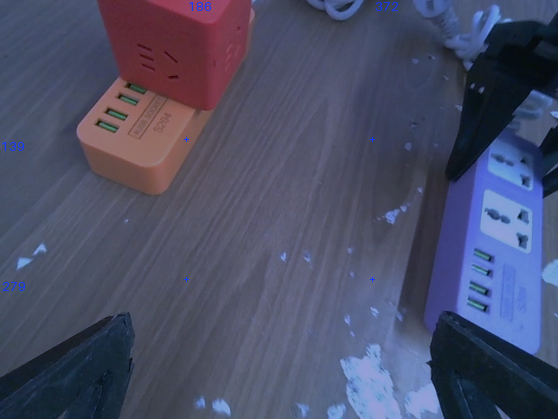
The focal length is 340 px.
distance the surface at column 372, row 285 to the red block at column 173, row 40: 0.172 m
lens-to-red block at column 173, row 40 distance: 0.161 m
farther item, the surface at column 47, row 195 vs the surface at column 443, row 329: the surface at column 47, row 195
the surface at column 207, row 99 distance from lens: 0.190 m
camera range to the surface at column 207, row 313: 0.181 m
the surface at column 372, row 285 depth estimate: 0.208 m
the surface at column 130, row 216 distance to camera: 0.195 m
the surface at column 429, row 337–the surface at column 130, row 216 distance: 0.188 m
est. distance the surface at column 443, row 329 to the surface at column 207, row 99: 0.161 m
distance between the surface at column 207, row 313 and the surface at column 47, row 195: 0.113 m
